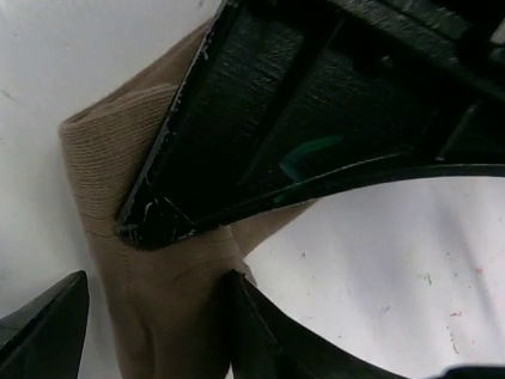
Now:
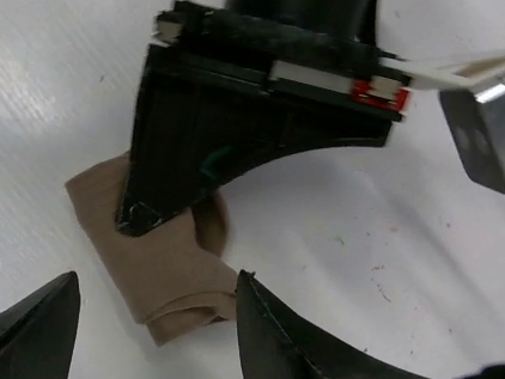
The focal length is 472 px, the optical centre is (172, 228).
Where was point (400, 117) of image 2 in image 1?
moved
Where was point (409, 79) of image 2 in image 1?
moved
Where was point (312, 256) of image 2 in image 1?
[398, 296]
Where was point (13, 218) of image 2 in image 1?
[42, 206]
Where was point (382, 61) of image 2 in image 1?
moved
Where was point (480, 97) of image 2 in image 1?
out of view
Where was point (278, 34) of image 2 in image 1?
moved
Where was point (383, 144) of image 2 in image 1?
moved
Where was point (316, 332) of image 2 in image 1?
on the gripper
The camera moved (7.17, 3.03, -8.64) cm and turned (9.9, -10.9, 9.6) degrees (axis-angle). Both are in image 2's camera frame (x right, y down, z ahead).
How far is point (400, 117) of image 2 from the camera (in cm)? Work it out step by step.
In image 1: it moved, so can't triangulate
Estimated depth ≈ 16.8 cm
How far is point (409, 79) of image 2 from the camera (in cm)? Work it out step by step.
In image 1: it moved, so can't triangulate
Estimated depth ≈ 16.3 cm
